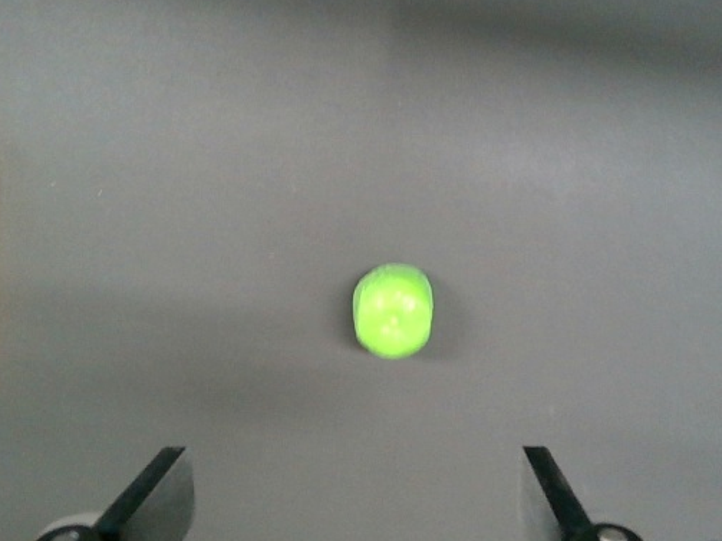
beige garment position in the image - Not in the image
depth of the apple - 433 mm
